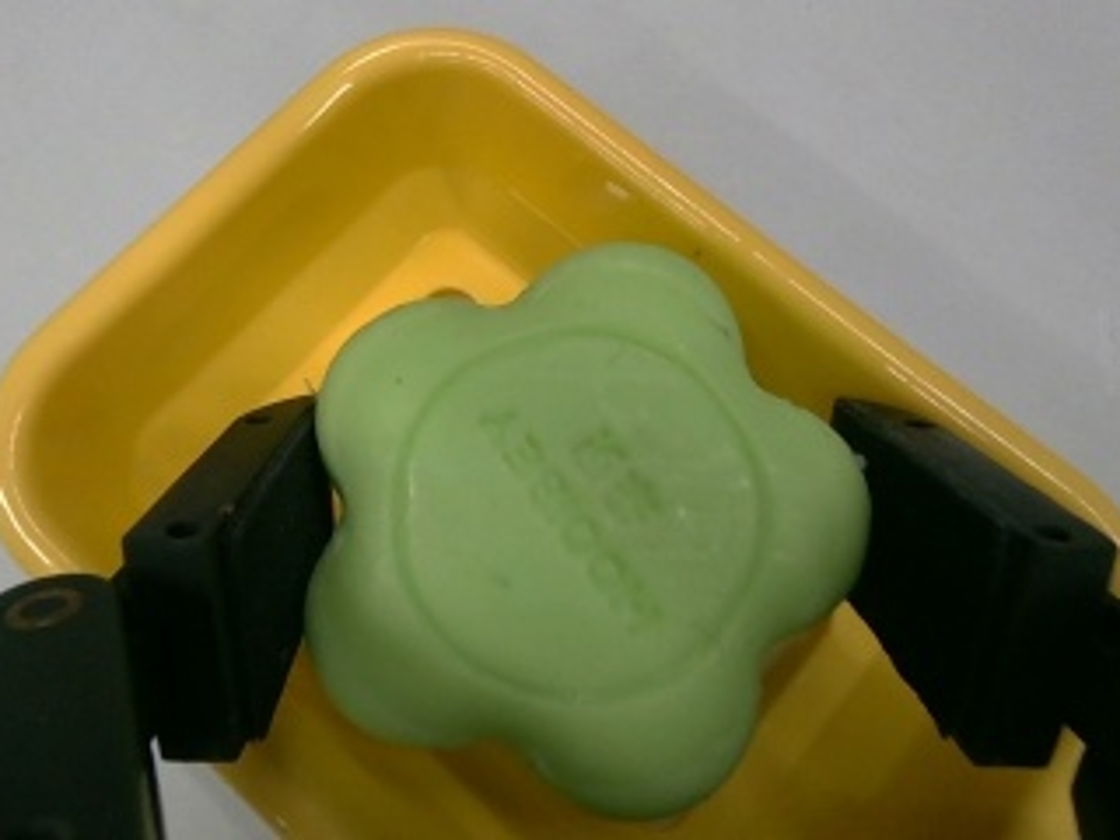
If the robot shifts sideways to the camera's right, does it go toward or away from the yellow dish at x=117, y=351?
away from

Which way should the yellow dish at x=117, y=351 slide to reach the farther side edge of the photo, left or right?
right

